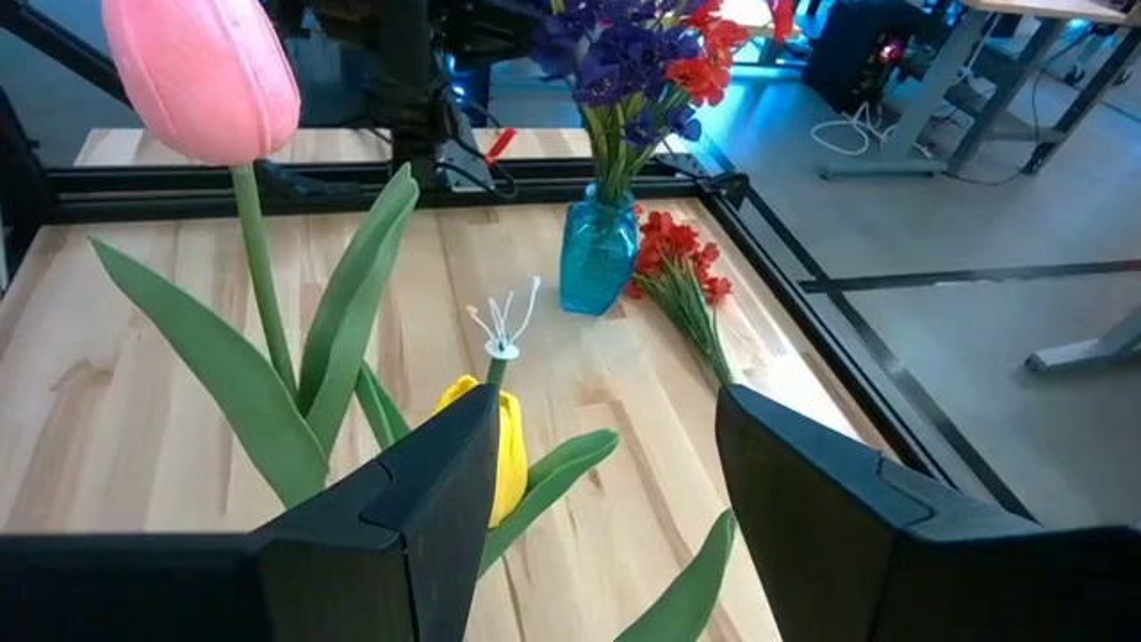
### Would the green stem at (239, 172) be right of centre in a horizontally flipped copy of this image?
Yes.

### If something were placed exactly halfway between the green stem at (239, 172) and the vase at (599, 232), would it appear to the left of the green stem at (239, 172)?
No.

### In a Ken Burns effect going from the vase at (599, 232) to the leaf at (227, 364), does the view drift left or right?
Left.

### Cutting away the image from the top down, is the leaf at (227, 364) gone before the vase at (599, 232)?
No.

### A laser rangefinder at the camera fires one pulse that strikes both the vase at (599, 232) and the leaf at (227, 364). Does the reflection off the vase at (599, 232) come back earlier?
No.

### To hide the leaf at (227, 364), which half of the photo should you cover, the right or left?
Left.

